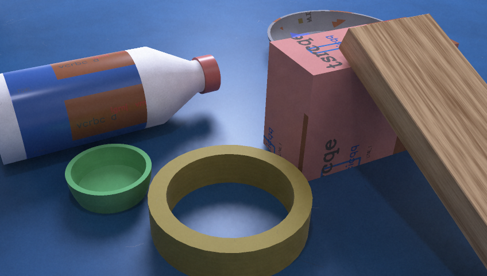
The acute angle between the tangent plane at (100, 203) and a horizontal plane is 79°.
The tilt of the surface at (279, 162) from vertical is 90°.
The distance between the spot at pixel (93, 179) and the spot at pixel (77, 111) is 5 cm.
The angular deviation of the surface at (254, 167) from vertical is 0°.
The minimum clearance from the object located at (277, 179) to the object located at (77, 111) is 5 cm.
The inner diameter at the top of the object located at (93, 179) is 5 cm.
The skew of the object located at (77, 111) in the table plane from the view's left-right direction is 29°.
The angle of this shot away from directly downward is 56°.
